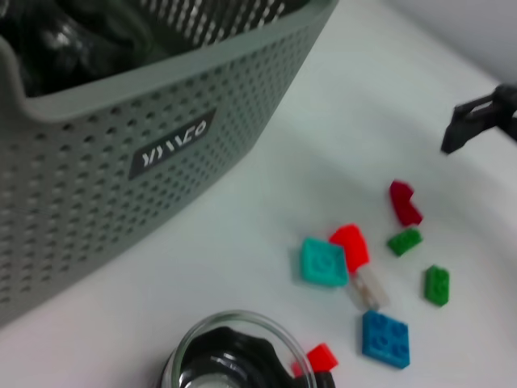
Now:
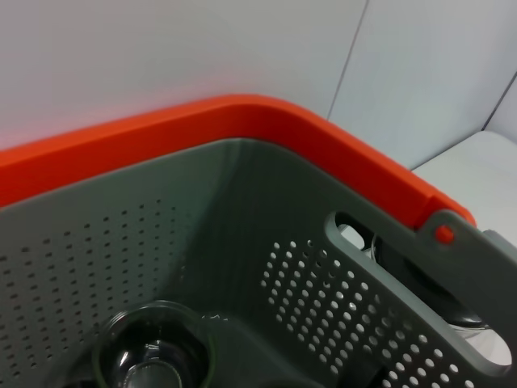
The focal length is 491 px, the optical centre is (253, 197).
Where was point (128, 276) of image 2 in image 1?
out of view
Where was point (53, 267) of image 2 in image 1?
out of view
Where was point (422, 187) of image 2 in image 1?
out of view
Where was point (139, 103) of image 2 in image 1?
out of view
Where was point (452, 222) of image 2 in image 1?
out of view
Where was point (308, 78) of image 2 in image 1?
out of view
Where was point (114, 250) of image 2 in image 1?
out of view
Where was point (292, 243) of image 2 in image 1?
out of view
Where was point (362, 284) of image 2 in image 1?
out of view
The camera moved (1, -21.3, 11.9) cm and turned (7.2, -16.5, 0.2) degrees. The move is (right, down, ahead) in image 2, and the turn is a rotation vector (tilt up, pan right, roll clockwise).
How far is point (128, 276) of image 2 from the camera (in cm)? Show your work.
In image 1: out of view, so can't triangulate
Depth by eye ≈ 30.4 cm
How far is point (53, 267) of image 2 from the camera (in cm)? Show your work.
In image 1: out of view, so can't triangulate
Depth by eye ≈ 25.7 cm
